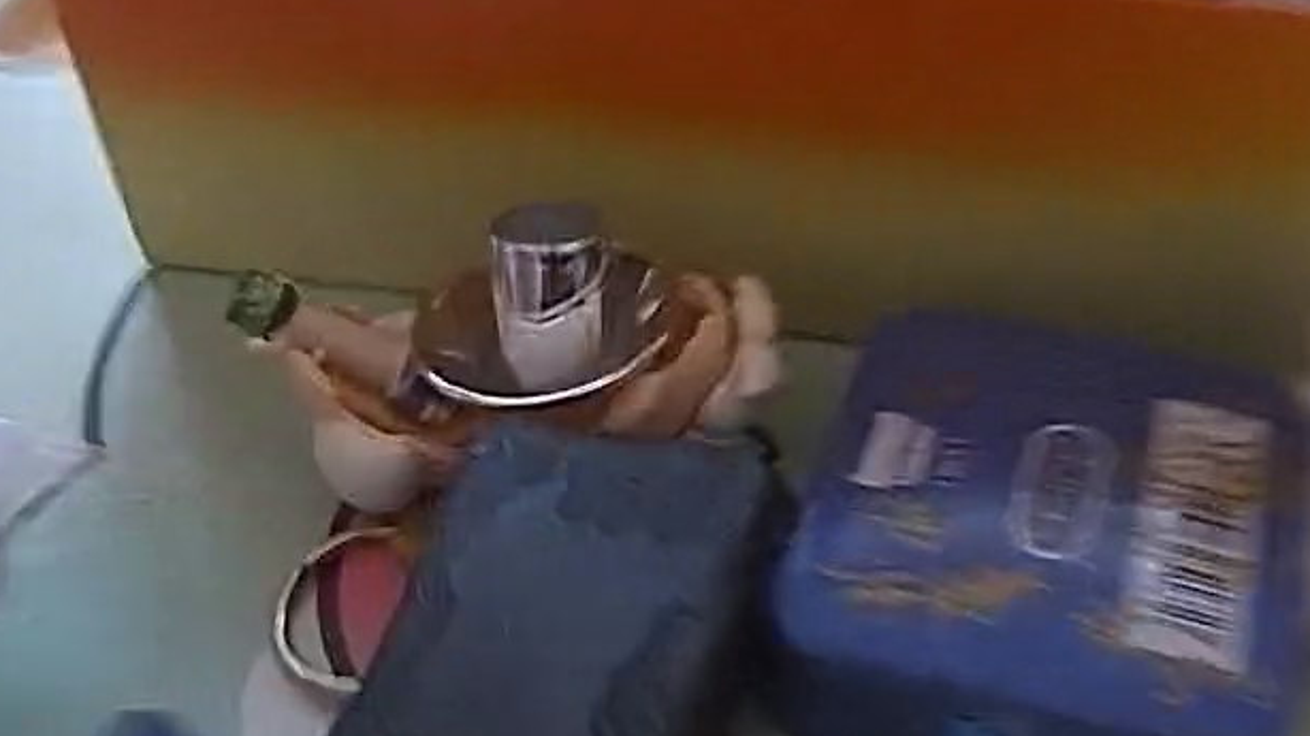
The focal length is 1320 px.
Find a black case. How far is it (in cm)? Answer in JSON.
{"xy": [538, 724], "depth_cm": 13.1}
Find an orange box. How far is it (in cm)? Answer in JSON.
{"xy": [325, 97], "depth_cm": 19.9}
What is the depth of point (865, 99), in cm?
17.1
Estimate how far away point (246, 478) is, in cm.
20.1
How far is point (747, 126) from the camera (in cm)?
17.9
